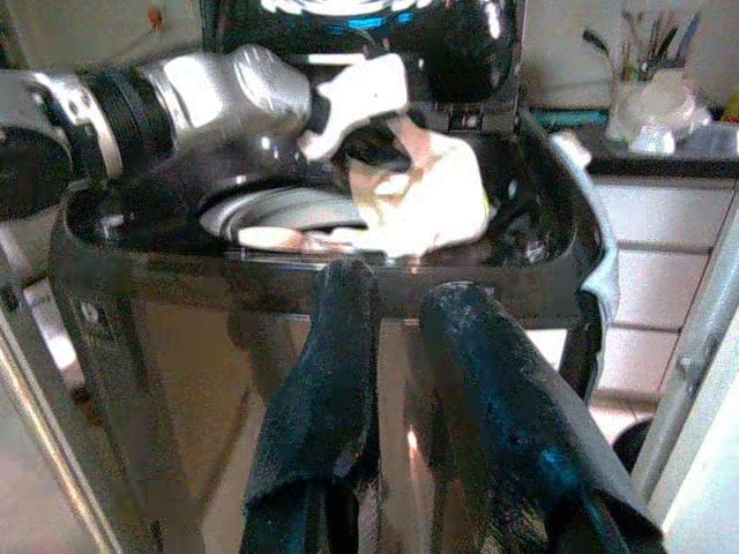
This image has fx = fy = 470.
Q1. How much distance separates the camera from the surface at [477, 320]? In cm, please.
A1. 8.1 centimetres

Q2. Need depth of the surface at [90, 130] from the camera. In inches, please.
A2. 10.7 inches

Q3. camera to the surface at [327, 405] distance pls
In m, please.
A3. 0.062 metres

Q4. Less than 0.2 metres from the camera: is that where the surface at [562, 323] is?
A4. no

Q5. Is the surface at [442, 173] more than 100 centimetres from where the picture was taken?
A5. no

